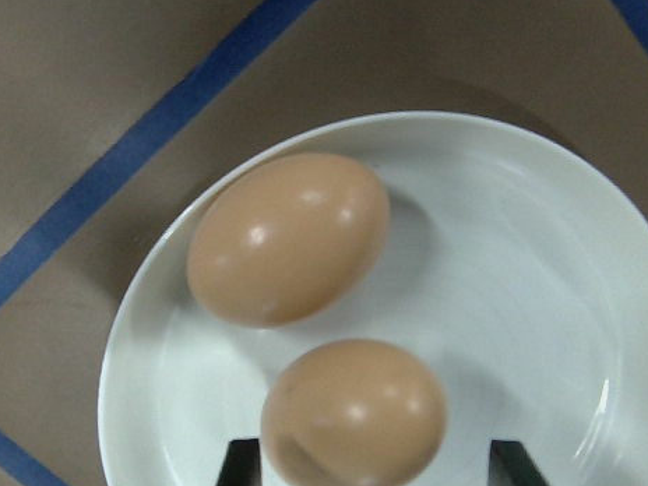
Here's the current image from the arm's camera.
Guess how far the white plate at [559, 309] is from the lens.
0.210 meters.

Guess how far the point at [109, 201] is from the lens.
0.191 meters.

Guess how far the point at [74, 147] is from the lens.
0.186 meters.

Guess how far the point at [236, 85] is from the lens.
0.188 meters.

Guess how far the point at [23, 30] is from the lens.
0.178 meters.

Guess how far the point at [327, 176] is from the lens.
0.162 meters.

